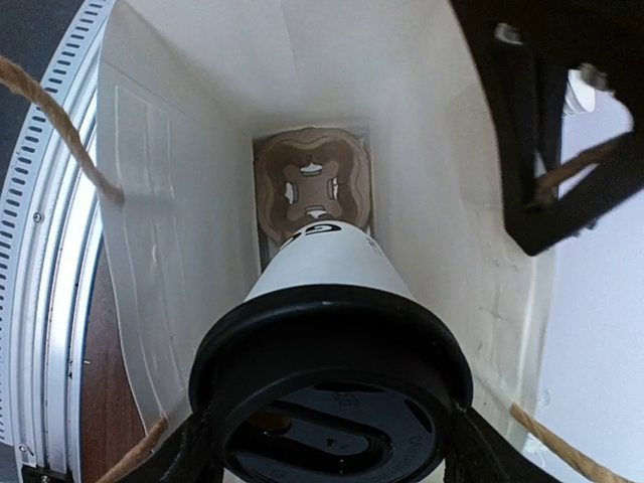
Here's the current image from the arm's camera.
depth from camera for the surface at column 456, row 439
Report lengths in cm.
Its depth is about 7.4 cm.
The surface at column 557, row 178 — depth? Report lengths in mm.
About 77 mm from the camera.
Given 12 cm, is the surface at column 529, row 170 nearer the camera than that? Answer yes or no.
yes
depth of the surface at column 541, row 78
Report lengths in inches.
About 2.8 in.
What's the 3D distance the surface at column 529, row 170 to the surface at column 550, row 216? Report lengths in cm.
Close to 1.4 cm.
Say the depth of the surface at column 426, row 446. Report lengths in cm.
It's roughly 7.6 cm from the lens.
